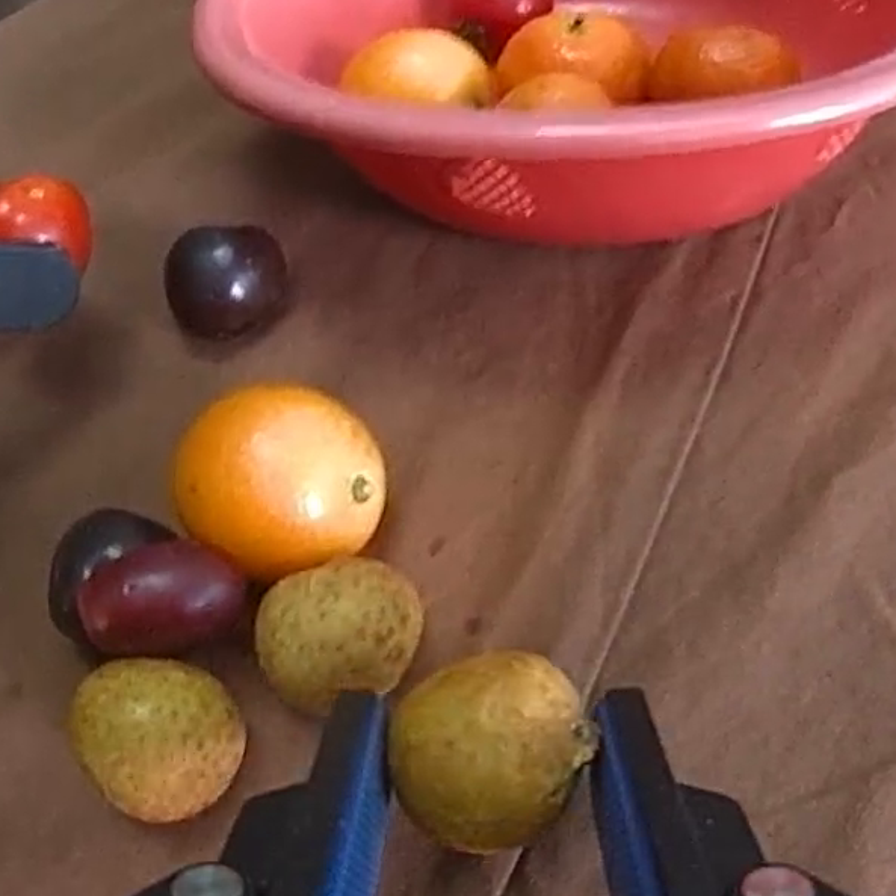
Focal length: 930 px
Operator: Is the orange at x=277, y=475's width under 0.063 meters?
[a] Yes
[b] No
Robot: [a]
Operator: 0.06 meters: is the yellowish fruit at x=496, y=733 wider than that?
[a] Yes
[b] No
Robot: [b]
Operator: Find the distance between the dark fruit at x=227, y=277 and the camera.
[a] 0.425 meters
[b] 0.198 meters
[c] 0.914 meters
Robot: [b]
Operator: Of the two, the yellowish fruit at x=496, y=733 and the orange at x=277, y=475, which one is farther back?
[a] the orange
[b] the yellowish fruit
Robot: [a]
